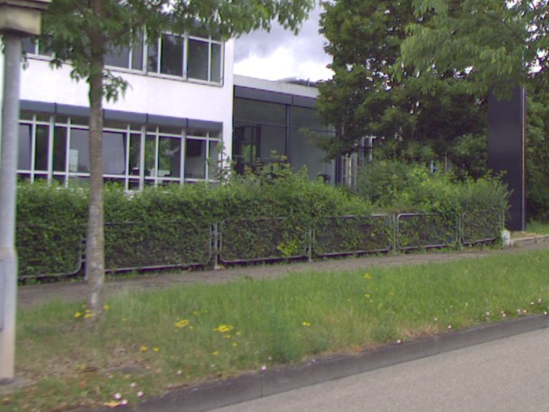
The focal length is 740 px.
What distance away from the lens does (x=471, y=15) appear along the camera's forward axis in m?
12.2

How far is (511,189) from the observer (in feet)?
64.8

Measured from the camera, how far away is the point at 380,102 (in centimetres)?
2436

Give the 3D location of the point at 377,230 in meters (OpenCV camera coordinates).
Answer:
(2.34, 0.52, 16.61)

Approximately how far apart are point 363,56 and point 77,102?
9.76 metres

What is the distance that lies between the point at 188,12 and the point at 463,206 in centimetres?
1239

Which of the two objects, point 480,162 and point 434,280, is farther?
point 480,162

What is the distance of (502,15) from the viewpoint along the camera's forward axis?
484 inches

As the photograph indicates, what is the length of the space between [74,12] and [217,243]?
7.21 metres

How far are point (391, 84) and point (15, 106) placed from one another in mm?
23758

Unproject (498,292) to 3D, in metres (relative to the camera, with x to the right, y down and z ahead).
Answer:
(2.45, 0.91, 8.05)

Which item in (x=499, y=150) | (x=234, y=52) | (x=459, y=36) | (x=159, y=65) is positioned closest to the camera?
(x=459, y=36)

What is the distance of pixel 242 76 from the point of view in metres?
29.4

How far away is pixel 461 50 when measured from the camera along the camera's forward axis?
12454mm

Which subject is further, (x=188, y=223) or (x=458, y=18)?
(x=188, y=223)

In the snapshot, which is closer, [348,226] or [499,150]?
[348,226]

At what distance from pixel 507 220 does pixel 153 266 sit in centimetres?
1071

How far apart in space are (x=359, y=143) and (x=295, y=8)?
19.6 m

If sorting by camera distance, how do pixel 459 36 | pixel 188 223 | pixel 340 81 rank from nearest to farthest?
pixel 459 36, pixel 188 223, pixel 340 81

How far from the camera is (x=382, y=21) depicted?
76.4 feet

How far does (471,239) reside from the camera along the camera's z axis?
735 inches

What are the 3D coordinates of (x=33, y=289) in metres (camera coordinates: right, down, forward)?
(-3.45, 1.14, 10.69)

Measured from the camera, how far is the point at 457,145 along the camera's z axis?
23.0 m
